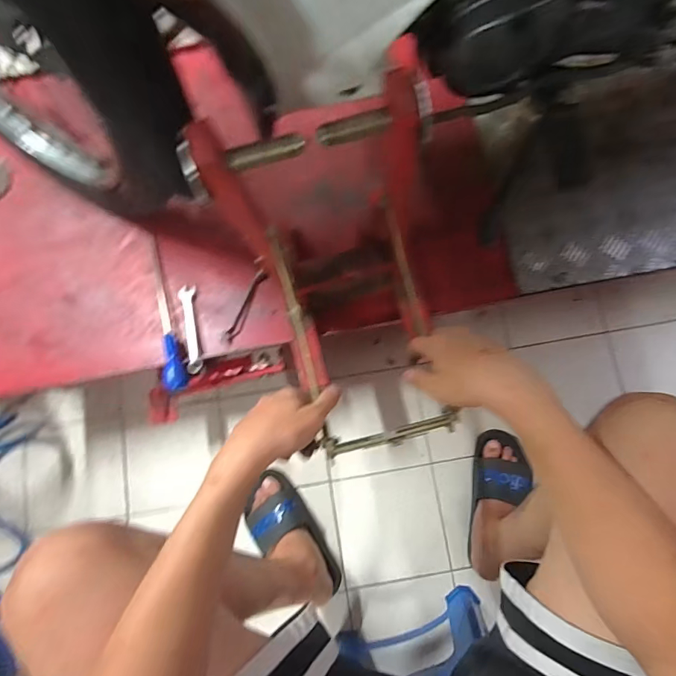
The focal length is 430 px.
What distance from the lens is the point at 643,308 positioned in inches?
31.43

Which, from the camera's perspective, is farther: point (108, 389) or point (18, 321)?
point (108, 389)

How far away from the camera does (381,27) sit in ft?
1.492

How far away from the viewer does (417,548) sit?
2.457 feet

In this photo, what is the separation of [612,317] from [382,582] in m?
0.682

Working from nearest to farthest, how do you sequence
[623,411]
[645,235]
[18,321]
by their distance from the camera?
[623,411] < [645,235] < [18,321]

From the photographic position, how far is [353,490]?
0.789 meters

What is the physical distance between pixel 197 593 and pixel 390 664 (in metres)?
0.553

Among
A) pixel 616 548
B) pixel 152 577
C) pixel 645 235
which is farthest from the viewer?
pixel 645 235

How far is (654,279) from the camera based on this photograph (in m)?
0.795

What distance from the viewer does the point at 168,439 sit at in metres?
0.871

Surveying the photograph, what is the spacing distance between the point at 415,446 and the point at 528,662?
1.438 ft

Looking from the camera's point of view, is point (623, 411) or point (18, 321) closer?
point (623, 411)

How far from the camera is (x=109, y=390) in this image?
88.8 centimetres

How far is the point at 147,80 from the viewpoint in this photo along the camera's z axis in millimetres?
460

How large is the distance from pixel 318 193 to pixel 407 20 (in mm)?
335

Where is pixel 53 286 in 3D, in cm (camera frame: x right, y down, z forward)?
(-46.4, -7.6, 77.1)

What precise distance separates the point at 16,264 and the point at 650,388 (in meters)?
1.169

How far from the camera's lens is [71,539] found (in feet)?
1.218

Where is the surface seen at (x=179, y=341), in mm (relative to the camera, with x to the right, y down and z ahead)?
(-250, 13, 721)

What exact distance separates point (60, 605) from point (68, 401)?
2.112 feet

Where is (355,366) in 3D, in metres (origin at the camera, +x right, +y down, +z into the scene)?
(0.042, 0.066, 0.883)

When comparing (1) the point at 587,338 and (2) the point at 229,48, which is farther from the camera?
(1) the point at 587,338
